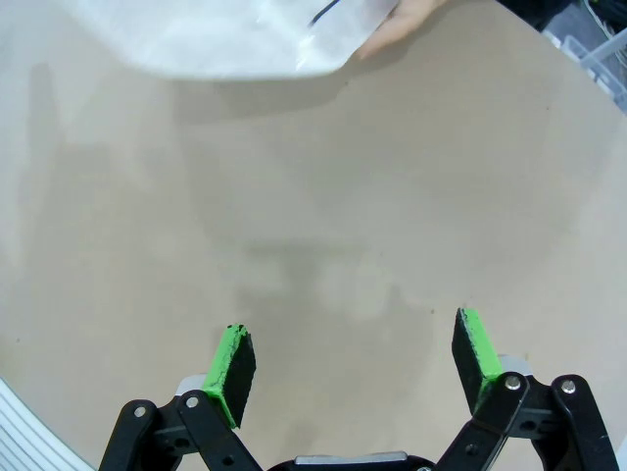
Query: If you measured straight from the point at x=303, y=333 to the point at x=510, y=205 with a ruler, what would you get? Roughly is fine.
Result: 198 mm
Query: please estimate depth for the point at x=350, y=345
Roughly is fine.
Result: 252 mm
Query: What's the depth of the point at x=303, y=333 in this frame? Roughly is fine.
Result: 255 mm
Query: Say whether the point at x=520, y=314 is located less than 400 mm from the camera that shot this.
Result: Yep
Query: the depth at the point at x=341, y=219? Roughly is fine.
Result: 267 mm
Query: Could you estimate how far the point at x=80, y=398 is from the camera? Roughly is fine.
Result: 249 mm
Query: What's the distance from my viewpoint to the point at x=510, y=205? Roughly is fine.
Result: 265 mm
